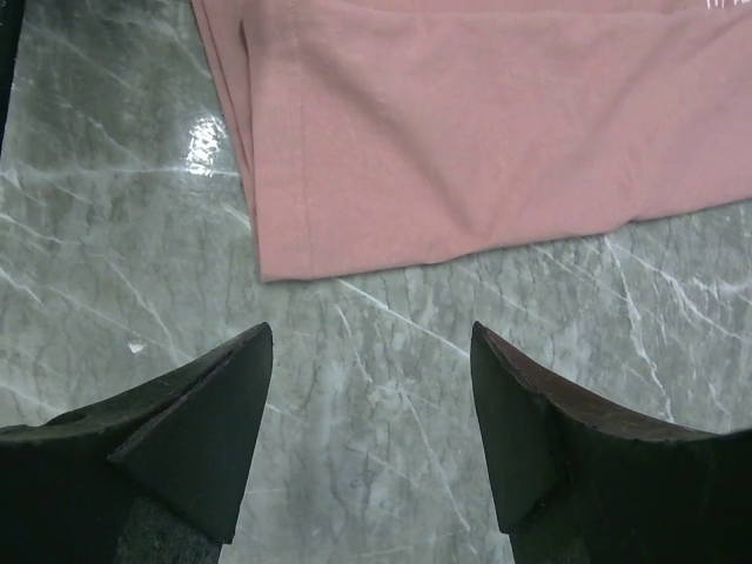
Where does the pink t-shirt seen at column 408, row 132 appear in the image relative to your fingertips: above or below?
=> Above.
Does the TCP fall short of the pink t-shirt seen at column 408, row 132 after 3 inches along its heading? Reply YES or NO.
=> YES.
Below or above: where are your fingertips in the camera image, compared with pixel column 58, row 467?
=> Above.
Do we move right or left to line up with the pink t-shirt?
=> right
